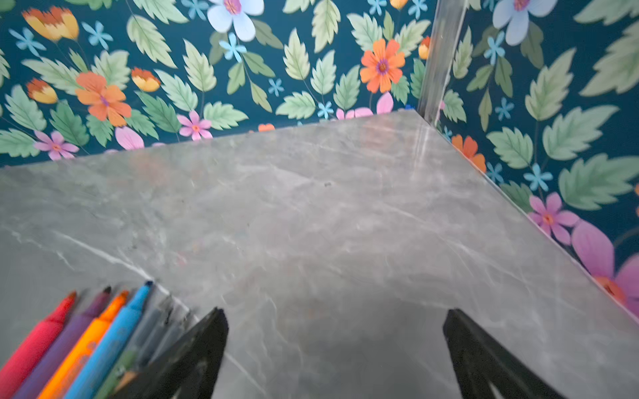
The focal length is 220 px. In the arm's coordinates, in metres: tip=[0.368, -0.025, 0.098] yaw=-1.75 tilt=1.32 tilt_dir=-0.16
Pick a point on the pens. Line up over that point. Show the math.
Pens: at (79, 342)
Spot straight below the gripper: (341, 378)
Error right in the picture ≈ -0.199 m
Error up in the picture ≈ 0.021 m
Picture right, in the arm's axes = (cos(yaw), sin(yaw)) = (cos(-1.75), sin(-1.75)) = (-0.178, -0.984)
Picture up, in the arm's axes = (-sin(yaw), cos(yaw)) = (0.984, -0.178)
Move = error right * picture right + error up * picture up = -0.199 * (-0.178, -0.984) + 0.021 * (0.984, -0.178) = (0.056, 0.192) m
Goal = tip + move = (0.368, -0.025) + (0.056, 0.192) = (0.424, 0.167) m
Length of the move = sqrt(0.056^2 + 0.192^2) = 0.200 m
Already lined up (within 0.02 m)? 0.200 >= 0.02, so no
